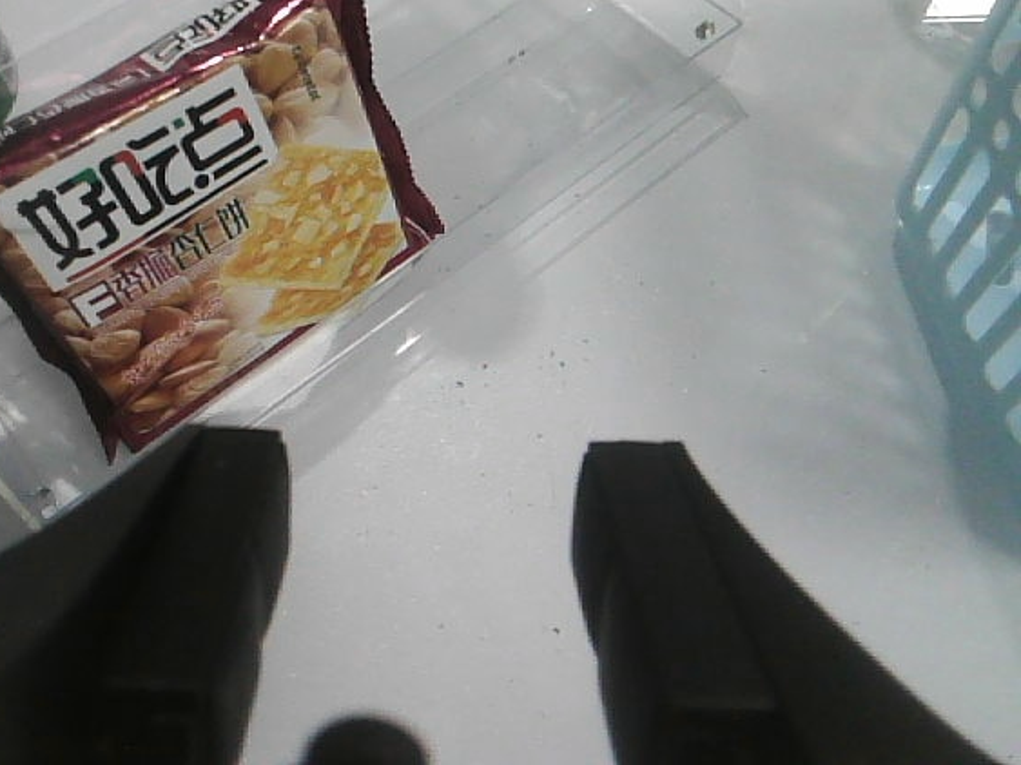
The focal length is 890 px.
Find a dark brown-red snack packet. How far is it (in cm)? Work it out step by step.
Position in the image: (196, 203)
Edges: (20, 317), (381, 100)
Size in the image = √((381 − 20)² + (317 − 100)²) = 421 px
True size ≈ 13.4 cm
Depth = focal length × true size / size in the image = 890 × 13.4 / 421 = 28.3 cm
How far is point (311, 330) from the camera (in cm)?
33.4
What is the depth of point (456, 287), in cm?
36.9
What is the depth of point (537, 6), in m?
0.454
